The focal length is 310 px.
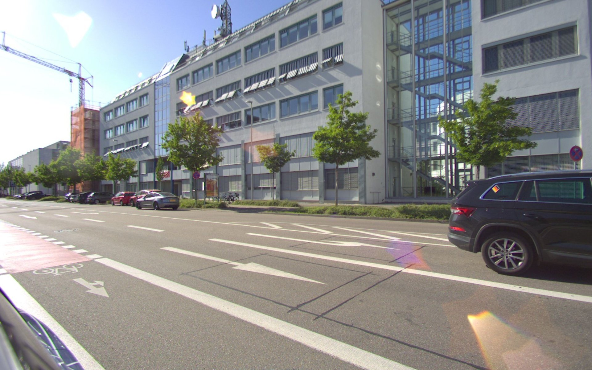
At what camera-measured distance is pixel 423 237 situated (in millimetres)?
8735

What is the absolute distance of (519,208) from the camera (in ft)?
16.1

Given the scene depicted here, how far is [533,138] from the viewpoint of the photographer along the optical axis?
60.2ft

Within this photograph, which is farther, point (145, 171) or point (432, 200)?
point (145, 171)

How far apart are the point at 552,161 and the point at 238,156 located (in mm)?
27856

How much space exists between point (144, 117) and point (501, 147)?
51.1 meters

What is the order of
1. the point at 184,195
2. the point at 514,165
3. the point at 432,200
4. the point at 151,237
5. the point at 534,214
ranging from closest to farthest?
the point at 534,214 < the point at 151,237 < the point at 514,165 < the point at 432,200 < the point at 184,195

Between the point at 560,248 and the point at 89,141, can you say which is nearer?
the point at 560,248

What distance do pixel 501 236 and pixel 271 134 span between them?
2826 cm

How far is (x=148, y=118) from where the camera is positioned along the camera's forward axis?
164 feet

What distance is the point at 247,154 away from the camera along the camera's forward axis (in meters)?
34.6

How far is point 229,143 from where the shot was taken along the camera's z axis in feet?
120

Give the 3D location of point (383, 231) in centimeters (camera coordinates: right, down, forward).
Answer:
(311, 157, 1038)

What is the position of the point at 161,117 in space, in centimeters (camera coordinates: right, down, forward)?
(-2017, -999, 4774)

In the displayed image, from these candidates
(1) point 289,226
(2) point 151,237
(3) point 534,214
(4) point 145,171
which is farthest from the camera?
(4) point 145,171

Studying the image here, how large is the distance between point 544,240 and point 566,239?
25 centimetres

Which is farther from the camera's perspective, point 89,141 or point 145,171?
point 89,141

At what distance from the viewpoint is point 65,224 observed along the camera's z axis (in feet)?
48.2

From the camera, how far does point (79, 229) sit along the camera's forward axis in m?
12.2

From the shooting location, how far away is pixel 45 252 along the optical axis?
757 centimetres

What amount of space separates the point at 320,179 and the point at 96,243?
20.9 meters

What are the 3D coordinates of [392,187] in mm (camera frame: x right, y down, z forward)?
(9696, 292, 29666)

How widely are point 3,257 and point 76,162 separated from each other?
47856mm
